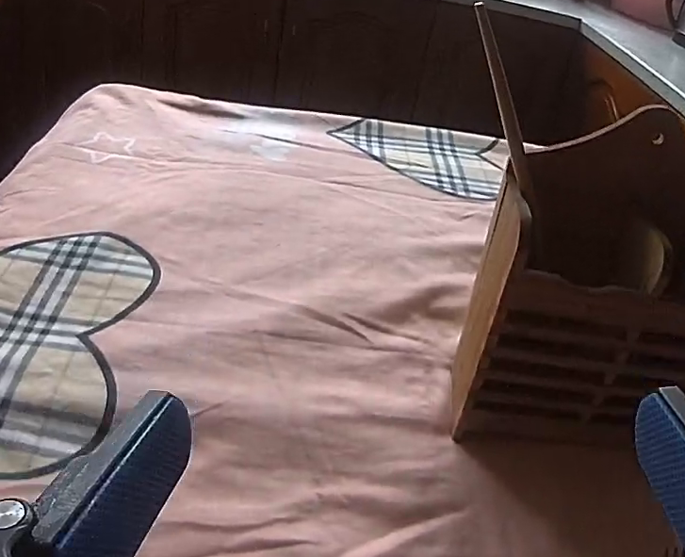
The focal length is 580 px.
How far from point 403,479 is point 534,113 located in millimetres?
1289

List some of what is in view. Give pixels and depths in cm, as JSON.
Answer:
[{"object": "tablecloth", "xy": [285, 273], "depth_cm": 40.3}, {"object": "chopsticks", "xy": [504, 104], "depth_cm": 25.3}, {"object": "wooden utensil holder", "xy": [611, 330], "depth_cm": 25.4}]

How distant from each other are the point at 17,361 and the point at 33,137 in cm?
140.3

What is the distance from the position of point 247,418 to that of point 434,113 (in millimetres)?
1243

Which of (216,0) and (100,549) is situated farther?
(216,0)

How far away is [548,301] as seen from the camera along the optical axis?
0.814 ft

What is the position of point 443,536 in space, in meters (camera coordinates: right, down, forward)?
(0.046, 0.126, 0.260)

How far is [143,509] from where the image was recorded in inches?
3.77

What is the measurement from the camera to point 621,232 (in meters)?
0.278

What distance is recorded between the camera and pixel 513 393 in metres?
0.286

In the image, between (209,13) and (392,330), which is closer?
(392,330)

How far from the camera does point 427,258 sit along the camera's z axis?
434mm

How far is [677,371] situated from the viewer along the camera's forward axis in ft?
0.870

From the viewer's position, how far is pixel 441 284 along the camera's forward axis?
0.411 meters

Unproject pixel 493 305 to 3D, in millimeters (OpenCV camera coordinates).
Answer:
(69, 13, 260)

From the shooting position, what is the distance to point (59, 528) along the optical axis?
0.242 feet

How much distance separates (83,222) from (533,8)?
119.7cm

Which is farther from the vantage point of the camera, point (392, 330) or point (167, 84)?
point (167, 84)
